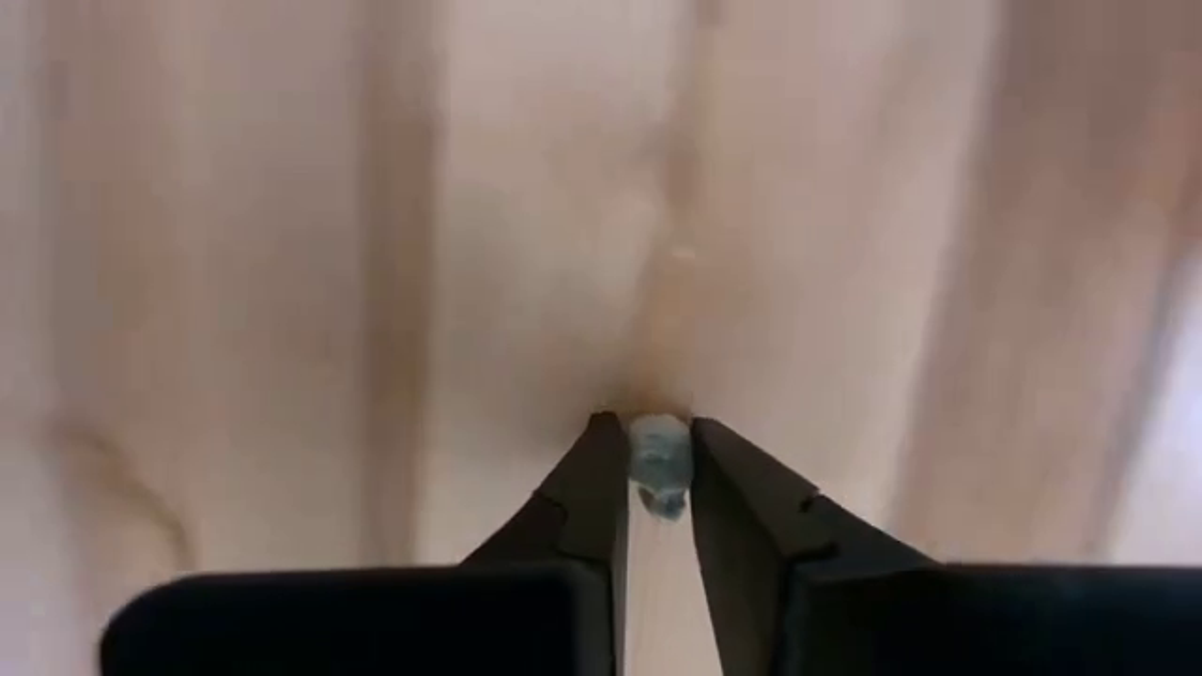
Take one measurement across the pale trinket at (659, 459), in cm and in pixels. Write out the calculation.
Physical size: about 1.8 cm
Endpoints: (655, 414), (665, 519)
Size in pixels = sqrt((665 - 655)^2 + (519 - 414)^2) = 105 px
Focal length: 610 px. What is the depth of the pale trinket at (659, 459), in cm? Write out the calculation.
Distance = focal length * physical size / size in pixels = 610 * 1.8 / 105 = 10.5 cm
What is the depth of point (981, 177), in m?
0.100
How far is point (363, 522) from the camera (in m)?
0.114
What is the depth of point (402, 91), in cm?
9.7
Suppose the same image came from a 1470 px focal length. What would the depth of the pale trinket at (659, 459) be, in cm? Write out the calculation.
Distance = focal length * physical size / size in pixels = 1470 * 1.8 / 105 = 25.2 cm
